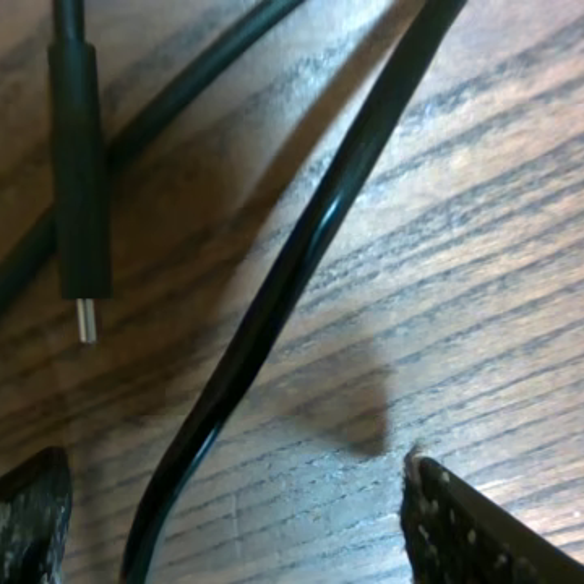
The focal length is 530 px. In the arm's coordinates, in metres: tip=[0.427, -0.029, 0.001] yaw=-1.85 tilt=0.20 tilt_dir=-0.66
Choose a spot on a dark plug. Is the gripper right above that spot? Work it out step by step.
Dark plug: at (78, 154)
Where the gripper would land: (237, 457)
Gap right in the image ~ -0.025 m
Gap up in the image ~ 0.056 m
Image right, in the arm's axes = (cos(yaw), sin(yaw)) = (cos(-1.85), sin(-1.85)) = (-0.276, -0.961)
Image up, in the arm's axes = (-sin(yaw), cos(yaw)) = (0.961, -0.276)
Move = gap right * image right + gap up * image up = -0.025 * (-0.276, -0.961) + 0.056 * (0.961, -0.276) = (0.061, 0.009) m
New position = tip + move = (0.427, -0.029) + (0.061, 0.009) = (0.488, -0.020) m
Length of the move = sqrt(0.061**2 + 0.009**2) = 0.062 m
Lined up (within 0.02 m)? 0.062 >= 0.02, so no
